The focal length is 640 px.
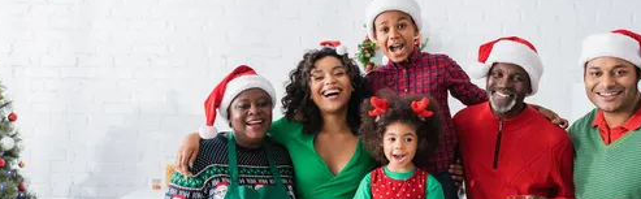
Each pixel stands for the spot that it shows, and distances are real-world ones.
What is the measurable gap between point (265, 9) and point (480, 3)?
62.0 inches

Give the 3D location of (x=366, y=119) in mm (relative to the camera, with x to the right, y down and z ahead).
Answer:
(174, 75, 2449)

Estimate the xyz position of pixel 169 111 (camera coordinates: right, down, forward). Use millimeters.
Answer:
(-1127, 88, 4816)

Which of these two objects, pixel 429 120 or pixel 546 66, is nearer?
pixel 429 120

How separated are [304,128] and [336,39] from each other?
7.14 feet

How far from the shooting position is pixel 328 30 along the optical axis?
4723 millimetres

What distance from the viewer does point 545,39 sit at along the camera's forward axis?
465 centimetres

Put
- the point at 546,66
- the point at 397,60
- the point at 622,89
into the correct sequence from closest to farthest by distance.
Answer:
1. the point at 622,89
2. the point at 397,60
3. the point at 546,66

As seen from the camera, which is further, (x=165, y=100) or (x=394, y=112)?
(x=165, y=100)

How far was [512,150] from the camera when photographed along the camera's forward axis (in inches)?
95.3

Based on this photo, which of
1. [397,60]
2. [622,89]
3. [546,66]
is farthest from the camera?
[546,66]

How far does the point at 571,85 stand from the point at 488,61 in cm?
247

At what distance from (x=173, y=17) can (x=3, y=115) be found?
139 cm

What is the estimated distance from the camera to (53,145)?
4.89 meters

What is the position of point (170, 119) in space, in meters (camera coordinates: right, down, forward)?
(-1.12, 0.15, 4.82)

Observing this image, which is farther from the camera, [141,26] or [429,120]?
[141,26]

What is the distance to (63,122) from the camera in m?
4.87

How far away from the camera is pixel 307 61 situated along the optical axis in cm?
262

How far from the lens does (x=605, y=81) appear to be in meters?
2.17

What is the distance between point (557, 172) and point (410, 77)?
0.76 metres

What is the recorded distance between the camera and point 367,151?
8.16 ft

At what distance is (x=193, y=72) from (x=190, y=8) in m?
0.47

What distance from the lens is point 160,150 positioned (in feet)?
15.9
